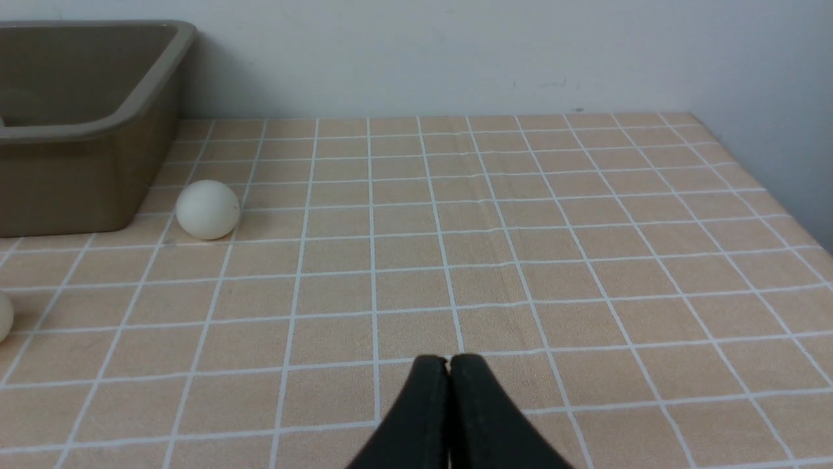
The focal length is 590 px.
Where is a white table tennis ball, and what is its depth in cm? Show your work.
Position in the image: (206, 202)
Edges: (207, 180), (207, 239)
Size in pixels = 239 - 180 = 59 px
Physical size ≈ 4.0 cm
Depth = focal length · physical size / size in pixels = 590 · 4.0 / 59 = 40.0 cm
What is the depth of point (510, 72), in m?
0.549
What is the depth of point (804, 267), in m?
0.387
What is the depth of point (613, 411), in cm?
29.7
